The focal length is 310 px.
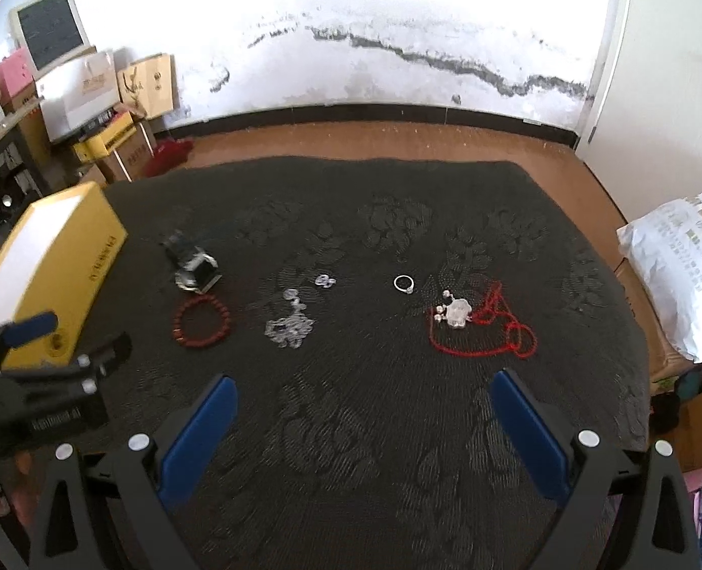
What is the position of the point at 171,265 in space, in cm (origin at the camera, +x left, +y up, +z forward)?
(22.2, 2.4, 33.7)

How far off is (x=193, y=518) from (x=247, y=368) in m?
0.149

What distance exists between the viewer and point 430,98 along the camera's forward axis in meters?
1.311

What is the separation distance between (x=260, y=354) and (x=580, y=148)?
73.35 inches

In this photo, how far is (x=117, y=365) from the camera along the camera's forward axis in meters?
0.260

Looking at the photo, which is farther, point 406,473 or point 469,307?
point 469,307

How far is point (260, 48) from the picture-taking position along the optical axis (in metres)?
1.126

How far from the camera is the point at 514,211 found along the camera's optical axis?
0.368 m

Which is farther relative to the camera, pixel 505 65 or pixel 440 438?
pixel 505 65

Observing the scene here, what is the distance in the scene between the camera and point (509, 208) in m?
0.370

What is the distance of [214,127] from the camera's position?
1469mm

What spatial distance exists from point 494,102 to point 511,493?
166.0 cm

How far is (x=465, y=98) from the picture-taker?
1.282 meters

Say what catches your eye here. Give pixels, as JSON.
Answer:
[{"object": "white door", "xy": [688, 74]}, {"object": "box", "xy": [54, 266]}, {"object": "full white plastic bag", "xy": [688, 261]}, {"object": "chain", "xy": [291, 329]}]

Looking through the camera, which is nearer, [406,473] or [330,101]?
[406,473]

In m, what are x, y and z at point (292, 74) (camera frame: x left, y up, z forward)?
(0.300, 1.030, 1.247)

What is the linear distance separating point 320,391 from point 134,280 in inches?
11.05

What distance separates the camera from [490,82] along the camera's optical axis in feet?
3.881
